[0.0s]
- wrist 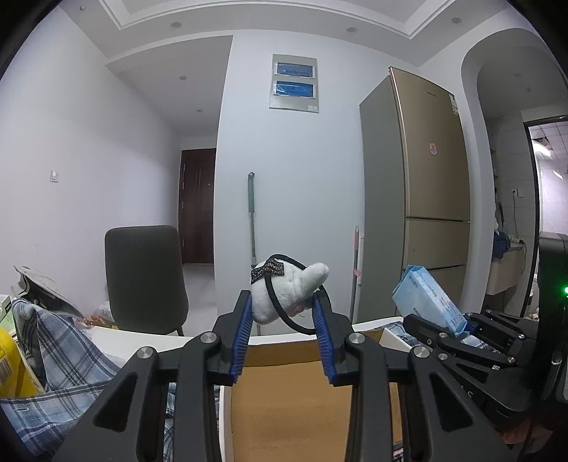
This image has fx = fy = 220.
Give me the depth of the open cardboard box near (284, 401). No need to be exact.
0.2 metres
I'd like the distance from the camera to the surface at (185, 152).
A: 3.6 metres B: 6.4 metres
A
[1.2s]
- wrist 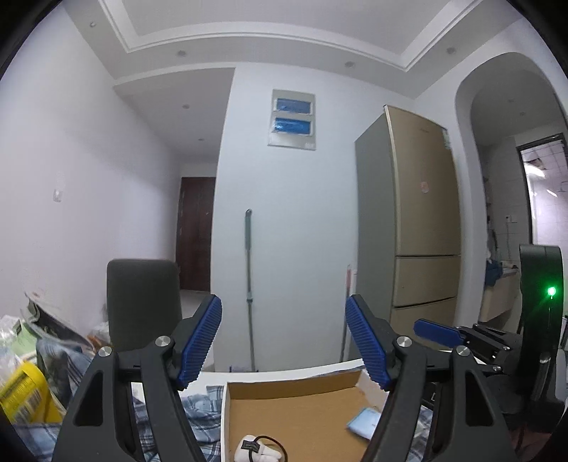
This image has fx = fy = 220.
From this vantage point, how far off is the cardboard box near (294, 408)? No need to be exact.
0.3 metres
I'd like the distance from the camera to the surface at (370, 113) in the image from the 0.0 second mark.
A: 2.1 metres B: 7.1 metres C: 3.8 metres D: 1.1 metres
D
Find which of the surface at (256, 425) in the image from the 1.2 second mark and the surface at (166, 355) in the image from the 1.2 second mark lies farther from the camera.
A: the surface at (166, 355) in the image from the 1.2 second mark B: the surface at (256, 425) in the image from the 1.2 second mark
B
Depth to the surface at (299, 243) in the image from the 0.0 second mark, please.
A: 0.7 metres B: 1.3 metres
B
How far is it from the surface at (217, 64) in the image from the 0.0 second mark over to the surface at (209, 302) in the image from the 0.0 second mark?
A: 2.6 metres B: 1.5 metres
A
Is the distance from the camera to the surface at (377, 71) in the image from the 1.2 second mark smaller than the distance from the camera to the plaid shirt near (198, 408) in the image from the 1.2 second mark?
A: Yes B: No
B
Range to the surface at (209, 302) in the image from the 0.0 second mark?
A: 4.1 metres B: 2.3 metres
B
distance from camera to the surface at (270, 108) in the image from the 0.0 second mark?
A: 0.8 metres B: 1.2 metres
B
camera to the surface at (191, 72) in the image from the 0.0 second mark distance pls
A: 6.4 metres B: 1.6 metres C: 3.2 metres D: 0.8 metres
B
